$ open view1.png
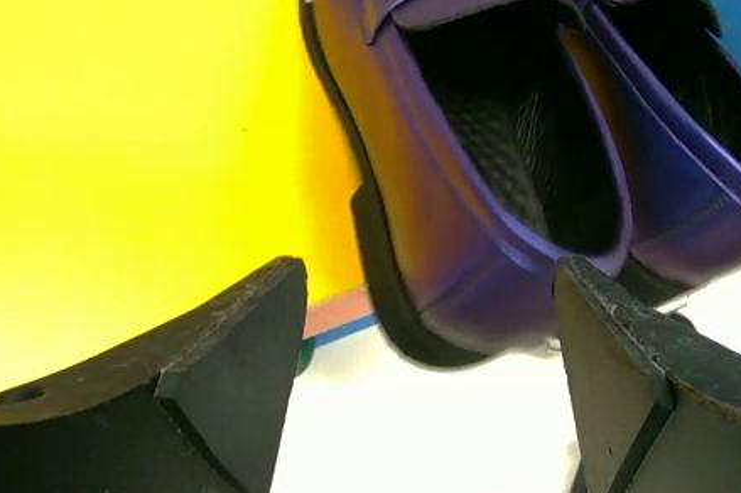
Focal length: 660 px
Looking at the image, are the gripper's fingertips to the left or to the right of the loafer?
Left
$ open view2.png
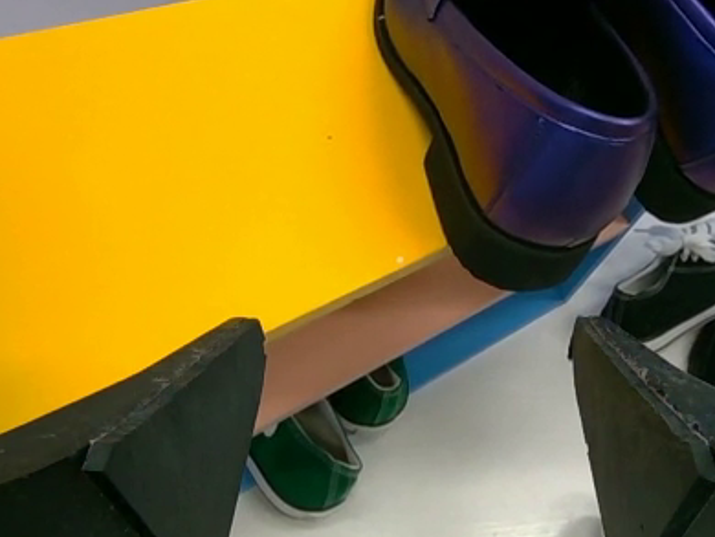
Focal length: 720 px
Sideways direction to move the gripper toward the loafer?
Right
